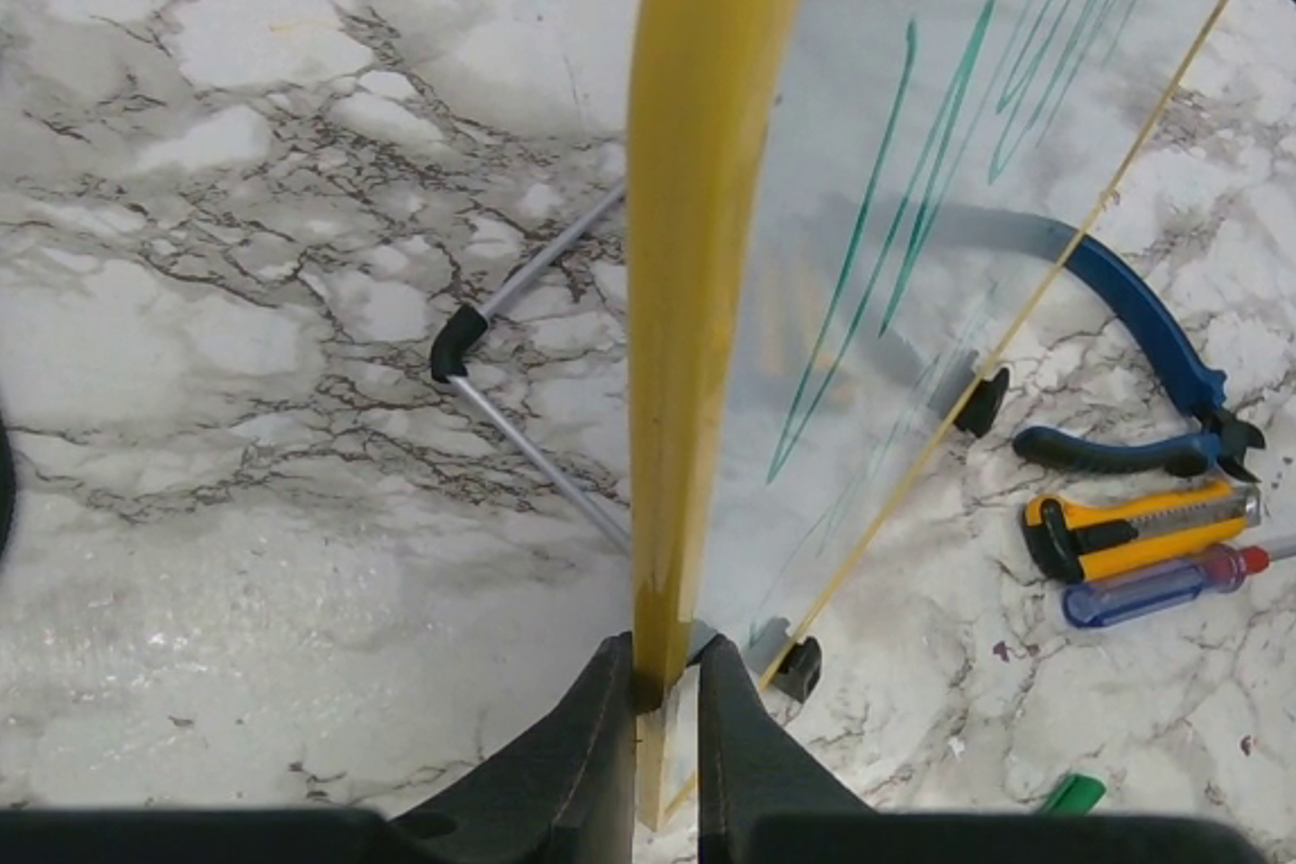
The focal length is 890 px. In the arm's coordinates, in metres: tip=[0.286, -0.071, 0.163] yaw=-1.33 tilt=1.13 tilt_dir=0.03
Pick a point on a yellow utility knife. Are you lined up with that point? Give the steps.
Yellow utility knife: pixel (1078, 542)
Where the gripper would land if lowered straight down: (506, 696)
Gap right in the picture ≈ 0.230 m
Gap up in the picture ≈ 0.066 m
Picture right, in the arm's axes = (cos(yaw), sin(yaw)) = (cos(-1.33), sin(-1.33)) = (0.238, -0.971)
Picture up, in the arm's axes = (-sin(yaw), cos(yaw)) = (0.971, 0.238)
Move = gap right * picture right + gap up * picture up = 0.230 * (0.238, -0.971) + 0.066 * (0.971, 0.238) = (0.119, -0.208) m
Goal = tip + move = (0.286, -0.071) + (0.119, -0.208) = (0.405, -0.279) m
Length of the move = sqrt(0.119^2 + (-0.208)^2) = 0.240 m
Lined up (within 0.02 m)? 0.240 >= 0.02, so no
